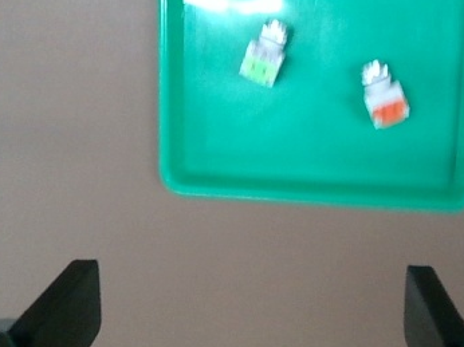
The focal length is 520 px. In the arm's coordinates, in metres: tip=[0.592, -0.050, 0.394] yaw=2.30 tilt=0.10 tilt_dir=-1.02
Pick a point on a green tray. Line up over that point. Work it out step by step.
Green tray: at (298, 140)
Spot straight below the gripper: (312, 130)
Error right in the picture ≈ -0.015 m
Error up in the picture ≈ -0.011 m
Picture right, in the arm's axes = (cos(yaw), sin(yaw)) = (cos(2.30), sin(2.30)) = (-0.666, 0.746)
Picture up, in the arm's axes = (-sin(yaw), cos(yaw)) = (-0.746, -0.666)
Move = error right × picture right + error up × picture up = -0.015 × (-0.666, 0.746) + (-0.011) × (-0.746, -0.666) = (0.018, -0.004) m
Goal = tip + move = (0.592, -0.050) + (0.018, -0.004) = (0.610, -0.054) m
Distance to move = √(0.018² + (-0.004)²) = 0.018 m
Lined up before moving (within 0.02 m)? 0.018 < 0.02, so yes
